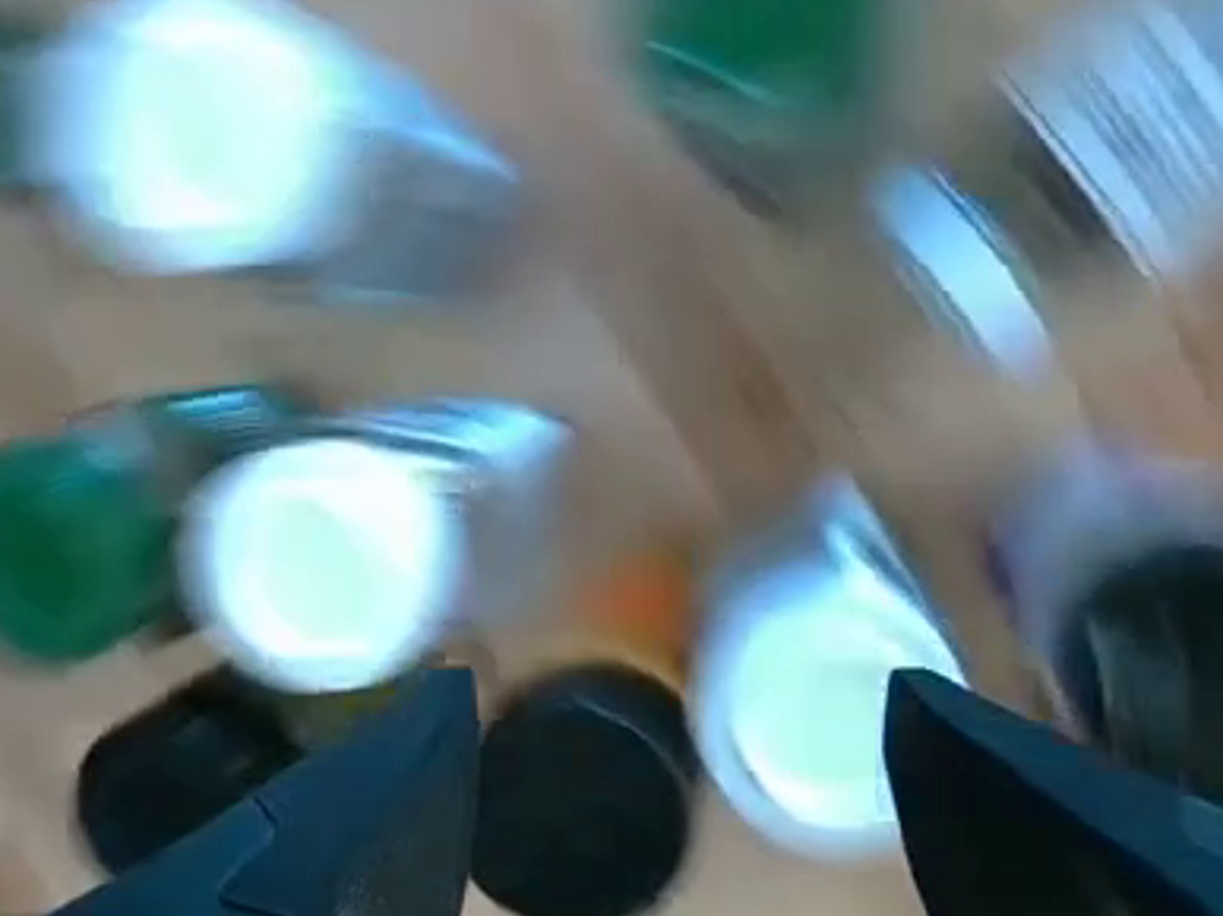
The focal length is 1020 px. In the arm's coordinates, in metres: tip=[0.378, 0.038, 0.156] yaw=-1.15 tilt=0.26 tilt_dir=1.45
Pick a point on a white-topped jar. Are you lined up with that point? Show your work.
White-topped jar: at (810, 696)
Spot straight below the gripper: (769, 460)
Offset right in the image ≈ 0.013 m
Offset up in the image ≈ -0.021 m
Image right, in the arm's axes = (cos(yaw), sin(yaw)) = (cos(-1.15), sin(-1.15)) = (0.408, -0.913)
Image up, in the arm's axes = (-sin(yaw), cos(yaw)) = (0.913, 0.408)
Move = offset right * image right + offset up * image up = 0.013 * (0.408, -0.913) + (-0.021) * (0.913, 0.408) = (-0.014, -0.020) m
New position = tip + move = (0.378, 0.038) + (-0.014, -0.020) = (0.364, 0.018) m
Length of the move = sqrt((-0.014)^2 + (-0.020)^2) = 0.024 m
Lined up (within 0.02 m)? 0.024 >= 0.02, so no
